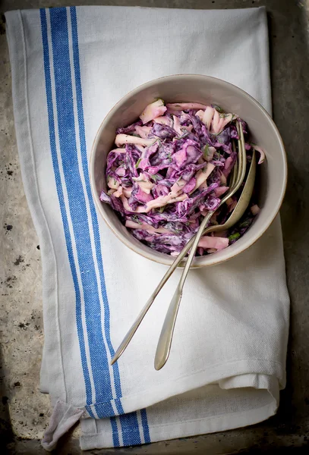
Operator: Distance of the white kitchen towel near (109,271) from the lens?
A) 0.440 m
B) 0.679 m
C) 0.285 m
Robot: B
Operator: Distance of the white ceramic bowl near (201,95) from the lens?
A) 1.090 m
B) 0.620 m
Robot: B
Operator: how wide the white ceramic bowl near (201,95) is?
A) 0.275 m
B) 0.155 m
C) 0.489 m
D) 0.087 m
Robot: B
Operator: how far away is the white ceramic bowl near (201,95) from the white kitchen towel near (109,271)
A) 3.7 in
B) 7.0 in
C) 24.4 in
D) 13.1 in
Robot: B
